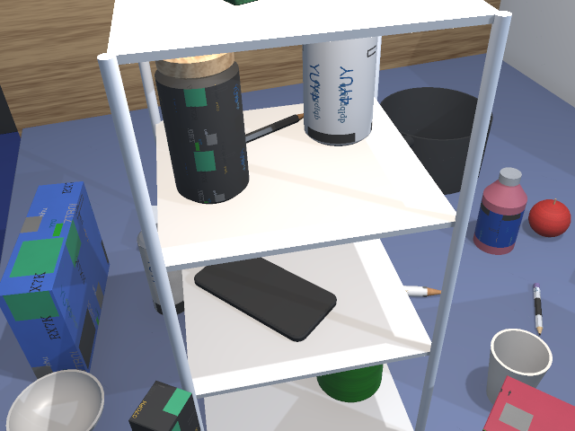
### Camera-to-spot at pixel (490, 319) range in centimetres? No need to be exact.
77 centimetres, roughly.

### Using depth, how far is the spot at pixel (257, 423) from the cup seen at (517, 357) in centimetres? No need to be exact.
Close to 32 centimetres.

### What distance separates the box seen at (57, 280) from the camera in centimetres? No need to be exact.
Estimated at 64 centimetres.

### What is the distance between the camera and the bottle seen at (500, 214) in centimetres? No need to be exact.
83 centimetres or so.

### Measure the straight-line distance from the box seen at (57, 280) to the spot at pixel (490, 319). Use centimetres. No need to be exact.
I get 56 centimetres.

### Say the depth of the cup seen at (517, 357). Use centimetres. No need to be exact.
67 centimetres.

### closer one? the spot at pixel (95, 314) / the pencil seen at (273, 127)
That's the pencil seen at (273, 127).

